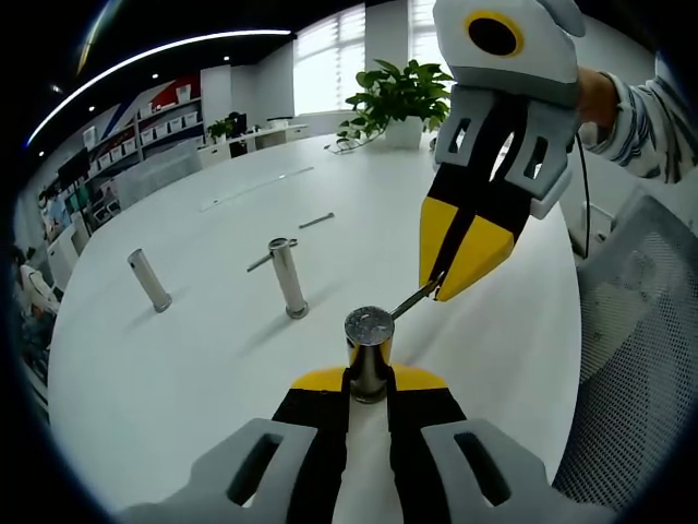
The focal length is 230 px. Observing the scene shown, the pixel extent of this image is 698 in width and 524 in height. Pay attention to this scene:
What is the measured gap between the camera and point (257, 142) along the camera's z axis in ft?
9.95

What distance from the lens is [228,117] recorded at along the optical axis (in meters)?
2.43

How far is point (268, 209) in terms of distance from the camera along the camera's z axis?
1.096ft

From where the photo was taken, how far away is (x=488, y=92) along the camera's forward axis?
9.0cm

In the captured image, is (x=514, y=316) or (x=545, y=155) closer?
(x=545, y=155)

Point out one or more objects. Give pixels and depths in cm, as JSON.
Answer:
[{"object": "loose cotter pin", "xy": [316, 221], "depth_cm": 29.0}, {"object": "potted plant", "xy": [398, 103], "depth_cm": 61.4}, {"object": "upright metal pin", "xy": [369, 347], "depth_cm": 8.2}]

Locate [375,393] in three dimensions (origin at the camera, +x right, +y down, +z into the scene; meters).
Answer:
(0.006, 0.069, 0.113)

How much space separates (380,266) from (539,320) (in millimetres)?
160

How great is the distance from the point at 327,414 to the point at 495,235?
99 millimetres

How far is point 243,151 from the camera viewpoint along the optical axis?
2.93 m

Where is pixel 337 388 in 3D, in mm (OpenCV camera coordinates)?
(-11, 49, 85)

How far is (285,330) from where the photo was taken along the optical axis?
0.16 m

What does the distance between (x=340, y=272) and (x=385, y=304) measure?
0.180 feet

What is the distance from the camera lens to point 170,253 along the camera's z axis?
0.801 ft

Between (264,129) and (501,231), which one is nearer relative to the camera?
(501,231)

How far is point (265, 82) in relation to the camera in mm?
3247

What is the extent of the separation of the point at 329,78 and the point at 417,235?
3.62 meters

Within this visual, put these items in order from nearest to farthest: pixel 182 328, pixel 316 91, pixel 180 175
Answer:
1. pixel 182 328
2. pixel 180 175
3. pixel 316 91
